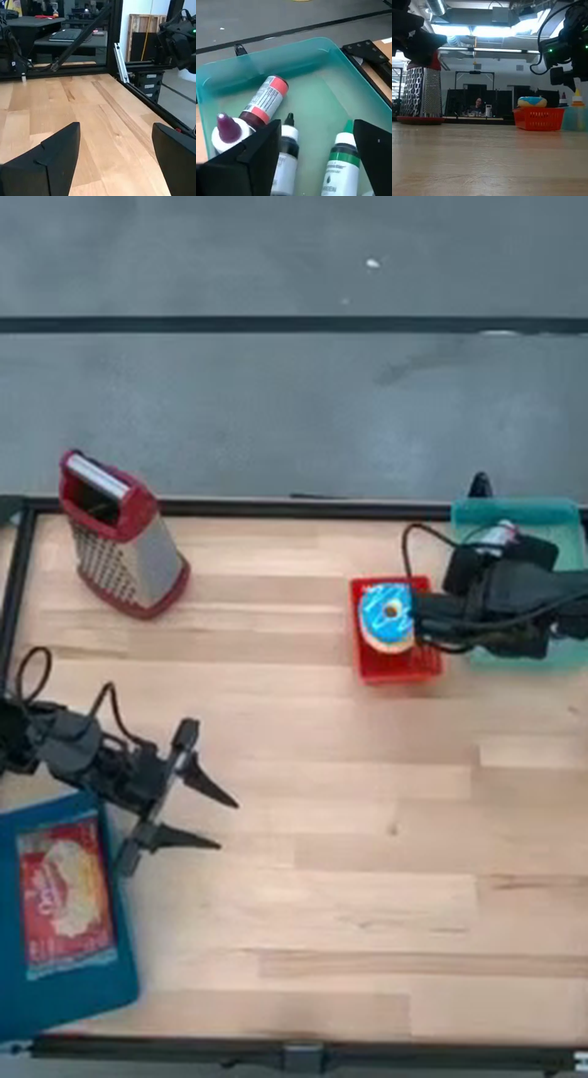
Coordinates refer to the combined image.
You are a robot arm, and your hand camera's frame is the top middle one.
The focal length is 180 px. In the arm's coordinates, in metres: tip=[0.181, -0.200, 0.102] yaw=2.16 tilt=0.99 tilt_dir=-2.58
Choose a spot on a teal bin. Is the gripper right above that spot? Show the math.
Teal bin: pixel (265, 60)
Spot straight below the gripper: (307, 174)
Offset right in the image ~ -0.059 m
Offset up in the image ~ 0.132 m
Image right, in the arm's axes = (cos(yaw), sin(yaw)) = (cos(2.16), sin(2.16)) = (-0.556, 0.831)
Image up, in the arm's axes = (-sin(yaw), cos(yaw)) = (-0.831, -0.556)
Move = offset right * image right + offset up * image up = -0.059 * (-0.556, 0.831) + 0.132 * (-0.831, -0.556) = (-0.077, -0.122) m
New position = tip + move = (0.181, -0.200) + (-0.077, -0.122) = (0.104, -0.322) m
Length of the move = sqrt((-0.077)**2 + (-0.122)**2) = 0.144 m
Lined up (within 0.02 m)? 0.144 >= 0.02, so no
